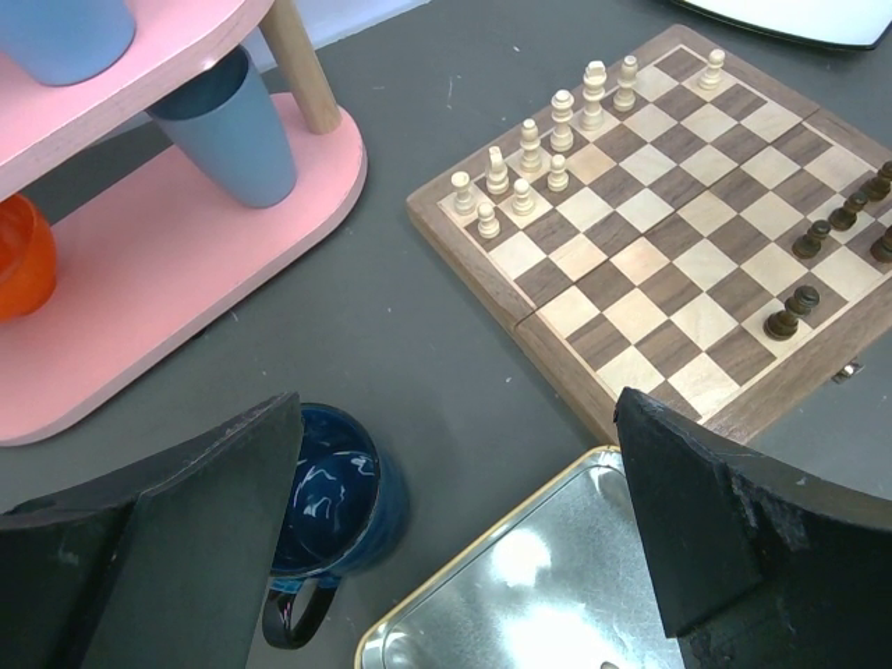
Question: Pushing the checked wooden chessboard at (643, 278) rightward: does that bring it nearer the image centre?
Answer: No

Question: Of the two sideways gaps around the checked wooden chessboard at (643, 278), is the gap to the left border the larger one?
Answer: Yes

